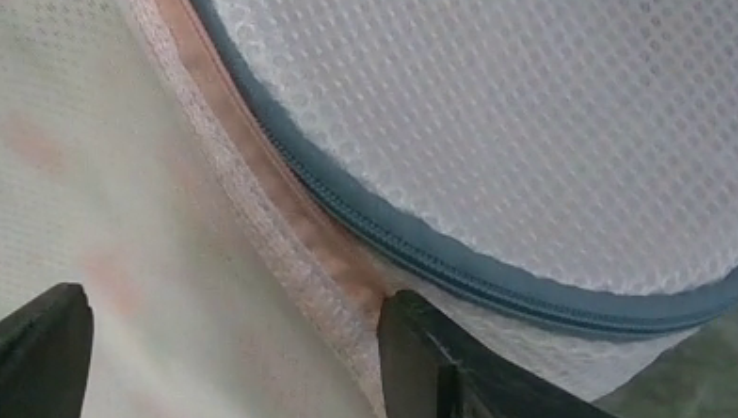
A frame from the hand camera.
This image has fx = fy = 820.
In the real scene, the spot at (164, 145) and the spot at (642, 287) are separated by 9.2 centimeters, point to point.
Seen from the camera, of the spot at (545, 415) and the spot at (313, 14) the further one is the spot at (313, 14).
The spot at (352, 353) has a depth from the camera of 14.9 centimeters.
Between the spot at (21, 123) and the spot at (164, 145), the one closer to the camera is the spot at (164, 145).
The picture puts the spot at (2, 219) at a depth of 21.5 centimeters.
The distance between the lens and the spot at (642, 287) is 15.2 centimeters.
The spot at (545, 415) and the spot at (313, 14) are 8.6 centimeters apart.
